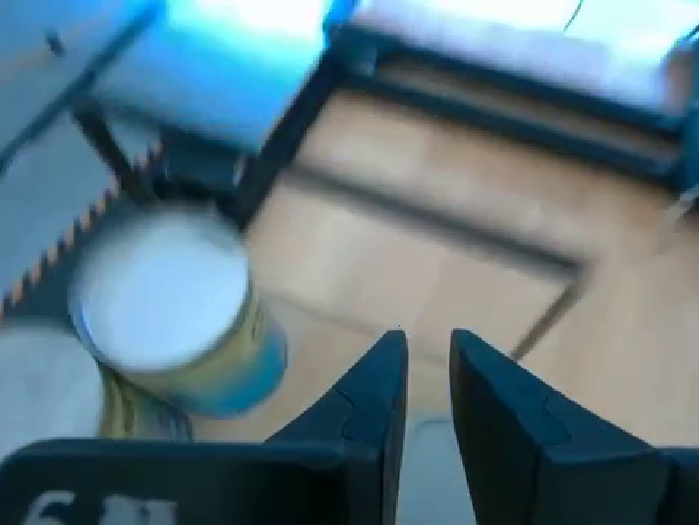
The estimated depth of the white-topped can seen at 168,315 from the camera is 17.8cm.
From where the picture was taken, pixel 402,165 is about 37.9cm away.
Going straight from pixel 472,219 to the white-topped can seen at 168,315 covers 24.3cm.
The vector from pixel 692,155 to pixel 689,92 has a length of 7.4cm.
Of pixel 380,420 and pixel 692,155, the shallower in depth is pixel 380,420.
